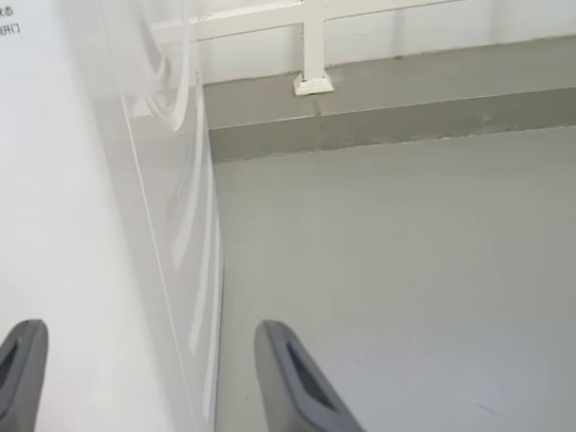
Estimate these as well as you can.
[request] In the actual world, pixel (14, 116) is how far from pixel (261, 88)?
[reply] Around 35.9 inches, point to point.
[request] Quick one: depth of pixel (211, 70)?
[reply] Its depth is about 42.3 inches.
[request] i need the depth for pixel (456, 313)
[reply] Approximately 26.6 inches.
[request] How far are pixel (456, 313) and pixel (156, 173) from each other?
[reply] The distance is about 18.2 inches.
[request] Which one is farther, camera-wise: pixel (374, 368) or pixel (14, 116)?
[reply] Probably pixel (374, 368).
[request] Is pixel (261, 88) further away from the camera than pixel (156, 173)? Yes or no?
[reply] yes
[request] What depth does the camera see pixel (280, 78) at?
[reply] Estimated at 43.7 inches.
